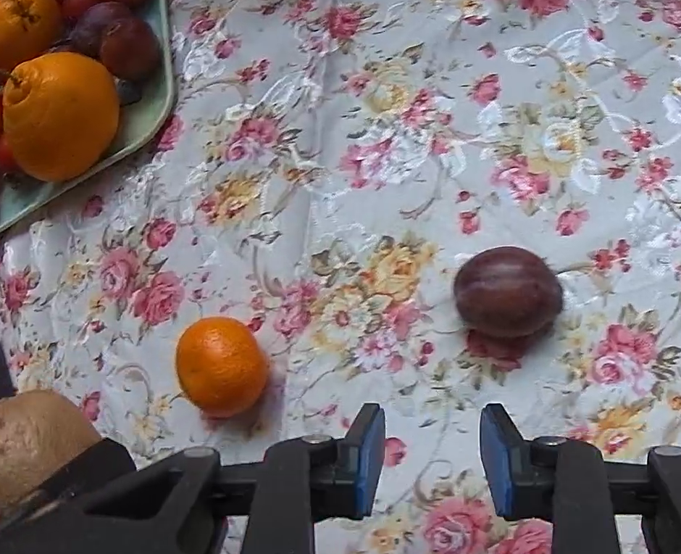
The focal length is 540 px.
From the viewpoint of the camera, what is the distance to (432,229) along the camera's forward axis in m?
0.224

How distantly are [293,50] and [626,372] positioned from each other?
0.719 ft

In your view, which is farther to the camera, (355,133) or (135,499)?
(355,133)

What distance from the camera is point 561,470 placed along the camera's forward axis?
3.08 inches

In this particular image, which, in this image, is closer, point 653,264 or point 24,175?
point 653,264

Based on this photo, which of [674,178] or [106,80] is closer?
[674,178]

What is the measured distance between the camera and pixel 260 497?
2.94 inches

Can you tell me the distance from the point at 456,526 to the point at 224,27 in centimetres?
26.9

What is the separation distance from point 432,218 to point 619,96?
0.106m

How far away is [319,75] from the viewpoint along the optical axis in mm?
249

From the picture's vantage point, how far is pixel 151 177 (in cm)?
26.3

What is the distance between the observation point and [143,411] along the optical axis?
0.240m

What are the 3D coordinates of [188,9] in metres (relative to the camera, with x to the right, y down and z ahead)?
(-0.098, -0.160, 0.291)

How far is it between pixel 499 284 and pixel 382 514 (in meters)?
0.103

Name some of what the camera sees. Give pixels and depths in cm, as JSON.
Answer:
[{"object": "loose mandarin", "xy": [222, 365], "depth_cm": 20.1}, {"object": "dark plum", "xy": [508, 291], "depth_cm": 18.4}, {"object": "held kiwi", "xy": [24, 451], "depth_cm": 15.5}]

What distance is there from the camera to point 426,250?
0.729 feet

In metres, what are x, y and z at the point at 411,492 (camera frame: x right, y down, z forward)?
(0.026, 0.086, 0.202)

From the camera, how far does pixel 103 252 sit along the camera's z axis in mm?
266
